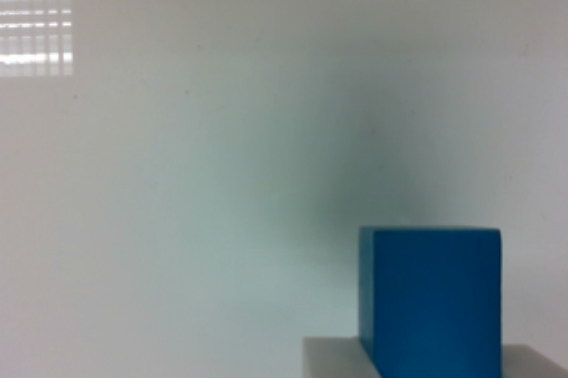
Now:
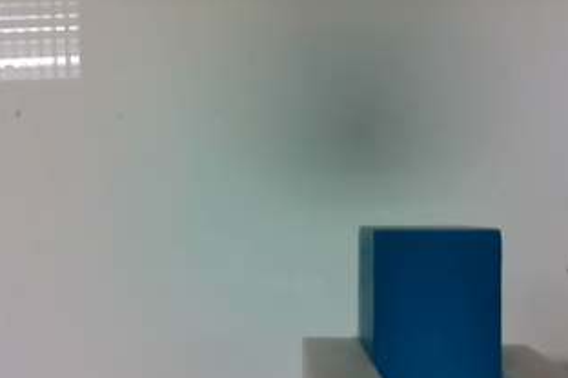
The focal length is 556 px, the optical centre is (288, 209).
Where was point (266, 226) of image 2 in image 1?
[247, 226]
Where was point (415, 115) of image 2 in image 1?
[422, 97]
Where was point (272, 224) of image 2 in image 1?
[253, 224]
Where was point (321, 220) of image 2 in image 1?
[311, 220]
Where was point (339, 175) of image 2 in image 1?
[332, 167]
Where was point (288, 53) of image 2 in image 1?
[273, 24]
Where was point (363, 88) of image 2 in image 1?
[360, 65]
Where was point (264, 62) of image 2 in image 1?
[245, 34]
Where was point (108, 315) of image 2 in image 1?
[61, 330]
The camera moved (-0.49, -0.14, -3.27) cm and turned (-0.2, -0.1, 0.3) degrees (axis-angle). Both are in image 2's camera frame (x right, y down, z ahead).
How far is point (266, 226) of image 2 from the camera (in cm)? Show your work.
Match in image 1: (247, 226)
Lens distortion: small
Without the rotation = (247, 226) rotated by (0.2, 0.1, -0.3) degrees = (248, 224)
Shift in x = 248 - 266 = -18 px
Pixels from centre = 248 - 288 = -40 px
Depth = (focal length · move right - pixels from centre · move ahead) / shift = (556 · (-0.49) - (-40) · (-3.27)) / (-18) = (-272.44 - 130.8) / (-18) = -403.24 / (-18) = 22.4 cm
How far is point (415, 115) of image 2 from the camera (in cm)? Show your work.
Match in image 1: (422, 97)
Lens distortion: small
Without the rotation = (422, 97) rotated by (0.2, 0.1, -0.3) degrees = (423, 94)
Shift in y = 94 - 115 = -21 px
Pixels from centre = 94 - 209 = -115 px
Depth = (focal length · move down - pixels from centre · move ahead) / shift = (556 · (-0.14) - (-115) · (-3.27)) / (-21) = (-77.84 - 376.05) / (-21) = -453.89 / (-21) = 21.6 cm
